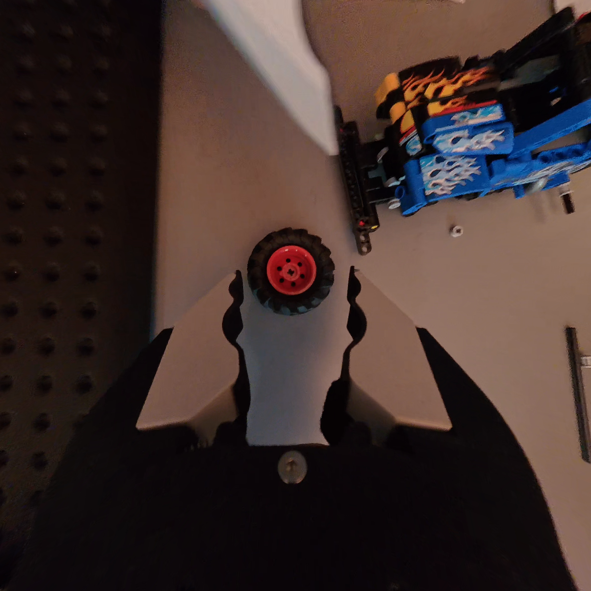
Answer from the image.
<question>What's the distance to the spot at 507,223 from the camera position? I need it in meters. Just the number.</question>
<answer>0.185</answer>
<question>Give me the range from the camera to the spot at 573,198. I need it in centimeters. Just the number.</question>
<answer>18.9</answer>
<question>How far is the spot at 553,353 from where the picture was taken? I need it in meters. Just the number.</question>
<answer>0.181</answer>
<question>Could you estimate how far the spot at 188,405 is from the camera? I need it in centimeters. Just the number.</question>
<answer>6.4</answer>
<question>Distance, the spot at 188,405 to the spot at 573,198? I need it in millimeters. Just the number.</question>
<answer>289</answer>
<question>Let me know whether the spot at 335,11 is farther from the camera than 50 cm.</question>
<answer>no</answer>
